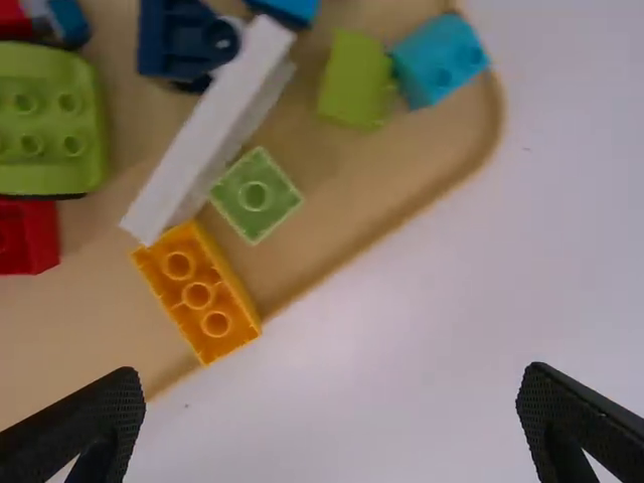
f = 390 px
Checking alignment with the large green block seen at (50,174): does the arm go left or right? Return JSON.

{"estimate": "left"}

How far ahead of your fingertips is the light blue block seen at (428,52), counting only the way the gripper faces in centimeters? Return JSON.

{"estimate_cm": 11.6}

How far forward of the tool tip is the large green block seen at (50,174), along the tool axis in centimeters? Return JSON.

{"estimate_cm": 8.5}

For alignment with the light blue block seen at (428,52), how should the TCP move across and up or down in its own frame in centimeters? Return JSON. Use signs: + is right and down.

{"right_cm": 4.1, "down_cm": -7.3}

